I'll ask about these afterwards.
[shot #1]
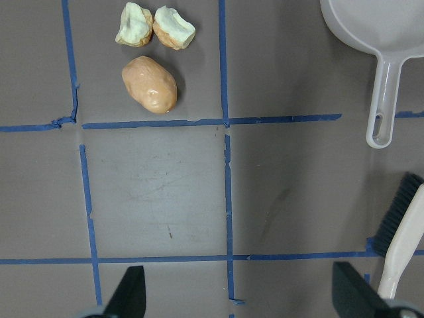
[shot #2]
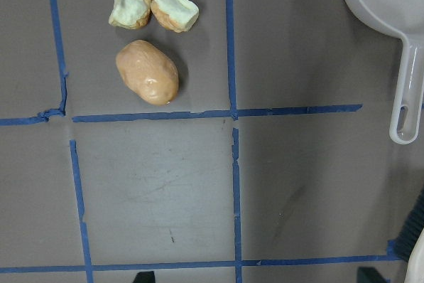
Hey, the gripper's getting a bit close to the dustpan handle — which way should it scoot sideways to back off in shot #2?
left

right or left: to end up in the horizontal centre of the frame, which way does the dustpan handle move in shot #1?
left

